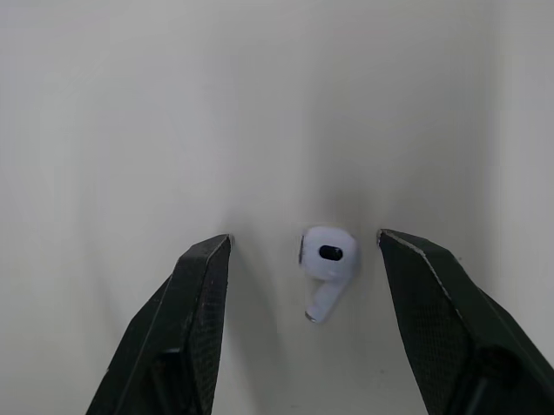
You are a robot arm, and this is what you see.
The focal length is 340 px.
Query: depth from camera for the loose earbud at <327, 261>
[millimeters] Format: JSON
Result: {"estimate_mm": 99}
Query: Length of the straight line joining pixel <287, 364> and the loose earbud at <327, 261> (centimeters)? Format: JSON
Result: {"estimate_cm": 3.7}
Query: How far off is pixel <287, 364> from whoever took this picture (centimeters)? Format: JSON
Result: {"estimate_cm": 10.8}
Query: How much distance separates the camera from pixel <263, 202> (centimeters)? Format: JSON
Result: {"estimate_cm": 10.0}
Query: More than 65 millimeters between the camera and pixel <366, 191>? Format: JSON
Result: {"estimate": true}
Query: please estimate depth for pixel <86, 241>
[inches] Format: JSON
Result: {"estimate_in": 4.2}
